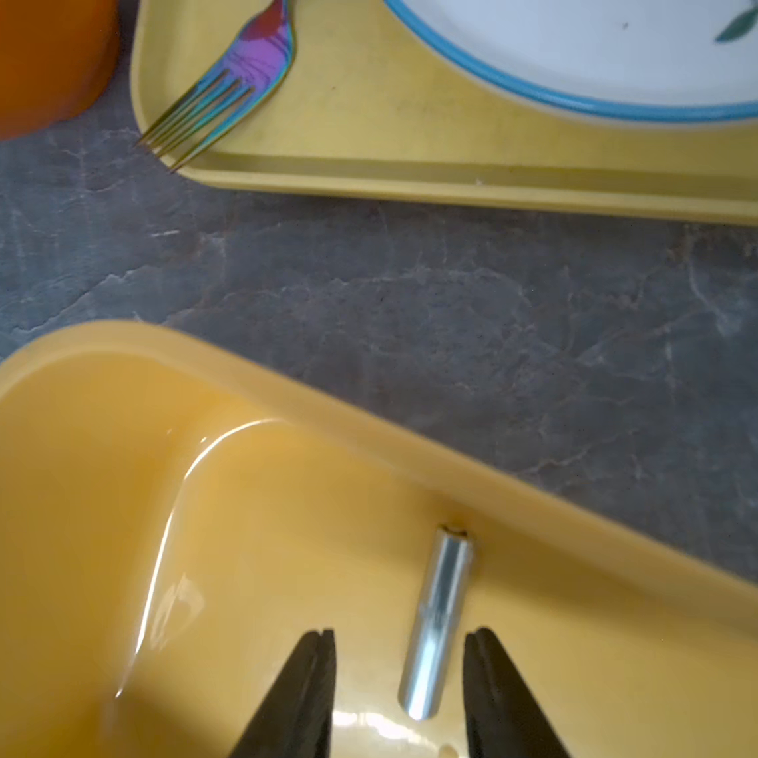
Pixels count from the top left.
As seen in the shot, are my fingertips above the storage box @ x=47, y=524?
no
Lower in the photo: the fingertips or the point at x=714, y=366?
the fingertips
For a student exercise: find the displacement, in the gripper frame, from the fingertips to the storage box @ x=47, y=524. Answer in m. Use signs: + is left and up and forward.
[0.091, 0.009, 0.026]
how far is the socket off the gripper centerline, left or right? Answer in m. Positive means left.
-0.010
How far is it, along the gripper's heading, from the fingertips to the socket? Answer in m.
0.020
